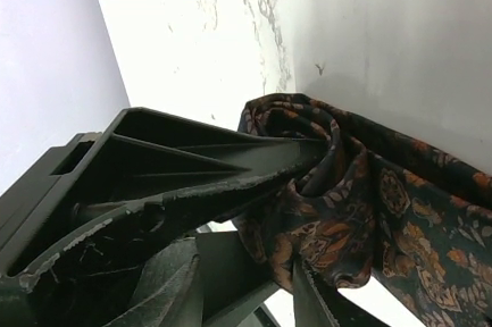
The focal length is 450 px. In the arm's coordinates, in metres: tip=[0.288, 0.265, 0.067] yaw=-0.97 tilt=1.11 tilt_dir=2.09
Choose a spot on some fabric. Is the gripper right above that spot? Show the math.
Fabric: pixel (468, 248)
Going straight down, the gripper lands at: (355, 224)
Gap right in the picture ≈ 0.039 m
Gap up in the picture ≈ 0.027 m, after correcting for the viewing angle (in raw pixels, the point is below the landing spot)
Picture right, in the arm's axes = (cos(yaw), sin(yaw)) = (cos(-0.97), sin(-0.97)) = (0.565, -0.825)
Picture up, in the arm's axes = (-sin(yaw), cos(yaw)) = (0.825, 0.565)
Move = gap right × picture right + gap up × picture up = 0.039 × (0.565, -0.825) + 0.027 × (0.825, 0.565) = (0.044, -0.017) m
Target = tip + move = (0.288, 0.265) + (0.044, -0.017) = (0.332, 0.248) m
Length of the move = √(0.044² + (-0.017)²) = 0.047 m
Lined up (within 0.02 m)? 0.047 ≥ 0.02, so no
